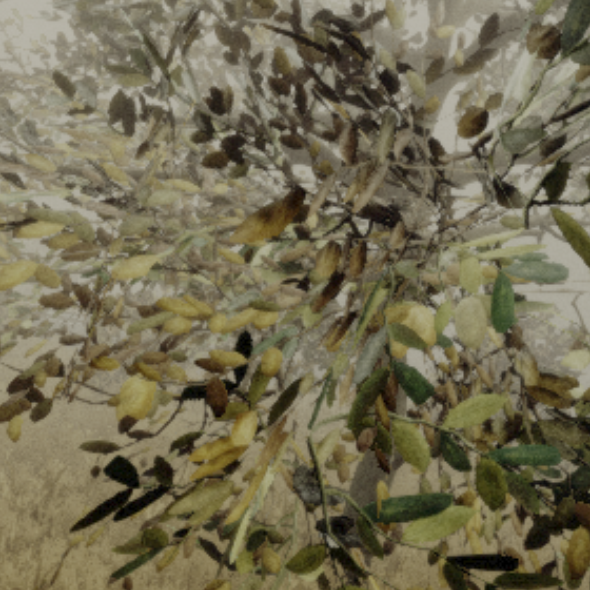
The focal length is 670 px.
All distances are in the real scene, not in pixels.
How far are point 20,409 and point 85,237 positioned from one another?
0.84 meters

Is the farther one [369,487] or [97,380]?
[97,380]

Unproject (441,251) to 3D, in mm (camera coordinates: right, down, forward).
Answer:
(400, -122, 1760)

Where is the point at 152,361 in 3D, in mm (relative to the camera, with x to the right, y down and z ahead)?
(-417, 186, 2223)

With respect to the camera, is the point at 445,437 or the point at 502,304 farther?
the point at 445,437

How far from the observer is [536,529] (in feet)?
9.81

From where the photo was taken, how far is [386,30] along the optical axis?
7.81m

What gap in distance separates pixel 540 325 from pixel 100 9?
40.5 ft

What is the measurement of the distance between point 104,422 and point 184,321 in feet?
27.7

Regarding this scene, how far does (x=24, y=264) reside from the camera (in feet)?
8.82

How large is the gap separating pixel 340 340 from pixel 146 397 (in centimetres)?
57

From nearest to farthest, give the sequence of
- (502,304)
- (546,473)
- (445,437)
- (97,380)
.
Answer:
(502,304) < (445,437) < (546,473) < (97,380)

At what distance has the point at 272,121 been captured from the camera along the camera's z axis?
2650 millimetres

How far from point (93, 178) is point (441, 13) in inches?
68.1

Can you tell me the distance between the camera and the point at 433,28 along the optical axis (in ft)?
8.69

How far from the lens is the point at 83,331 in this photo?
23.0m

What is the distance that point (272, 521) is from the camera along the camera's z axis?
7107 millimetres

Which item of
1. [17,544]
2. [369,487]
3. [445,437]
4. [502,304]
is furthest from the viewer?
[369,487]

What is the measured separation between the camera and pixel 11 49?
21.0 ft

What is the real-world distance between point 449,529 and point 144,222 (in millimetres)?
1925

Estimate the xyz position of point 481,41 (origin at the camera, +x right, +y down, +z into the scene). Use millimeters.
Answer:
(985, -1340, 3296)

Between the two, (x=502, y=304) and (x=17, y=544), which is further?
(x=17, y=544)

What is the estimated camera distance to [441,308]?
5.27 ft
